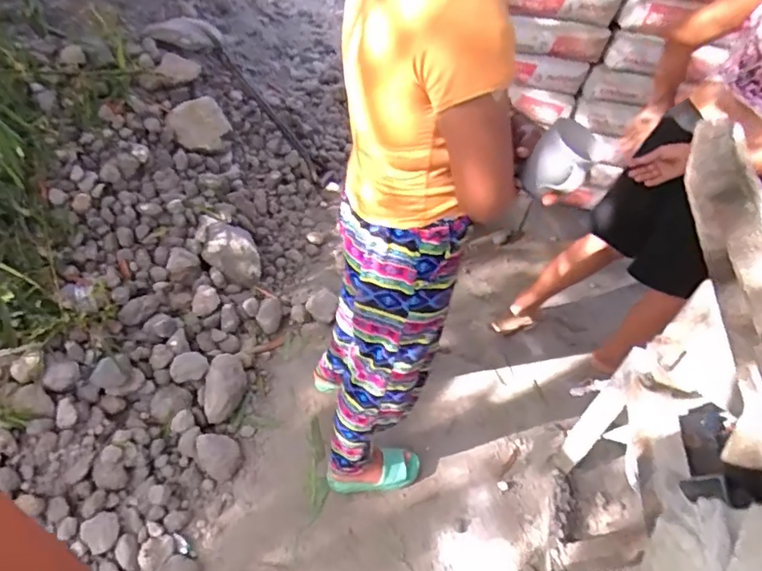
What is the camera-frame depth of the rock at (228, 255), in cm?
189.8
